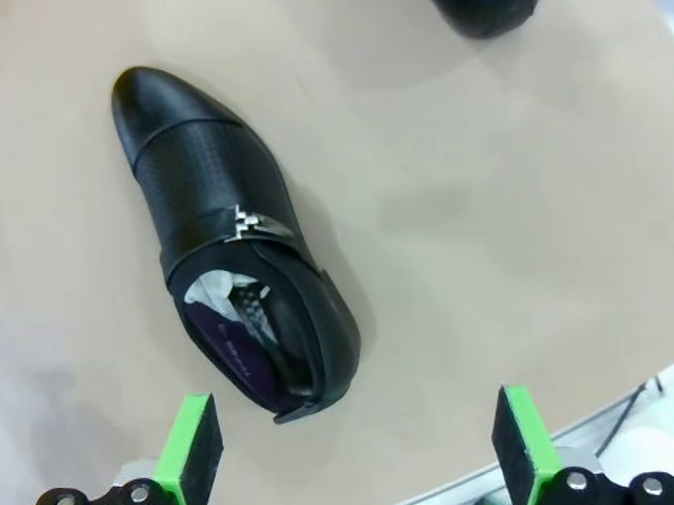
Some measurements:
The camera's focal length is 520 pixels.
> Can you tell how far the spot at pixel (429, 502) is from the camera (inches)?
21.5 in
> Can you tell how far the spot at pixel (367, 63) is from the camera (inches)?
13.3 in
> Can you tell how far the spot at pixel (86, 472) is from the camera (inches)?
18.4 in
